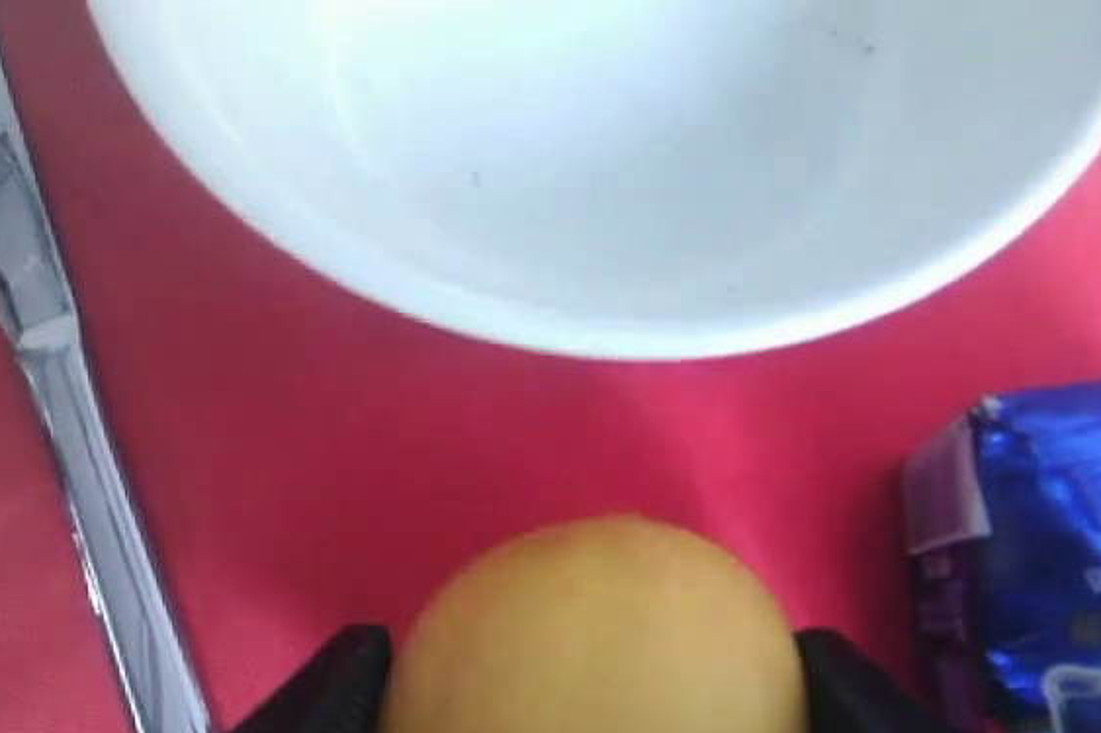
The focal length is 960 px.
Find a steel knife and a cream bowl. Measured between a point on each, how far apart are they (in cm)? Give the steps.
Steel knife: pixel (79, 450), depth ≈ 14.6 cm
Cream bowl: pixel (626, 159), depth ≈ 15.5 cm
Gap across the image ≈ 9.5 cm
Depth gap = 15.5 − 14.6 = 0.9 cm
Distance = √(gap across the image² + depth gap²) = √(9.5² + 0.9²) = 9.5 cm
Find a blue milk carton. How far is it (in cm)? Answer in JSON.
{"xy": [1086, 567], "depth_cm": 10.8}
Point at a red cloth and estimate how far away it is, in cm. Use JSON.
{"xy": [354, 450], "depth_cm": 14.8}
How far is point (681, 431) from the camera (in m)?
0.15
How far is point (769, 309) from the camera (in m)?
0.10
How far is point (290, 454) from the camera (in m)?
0.15
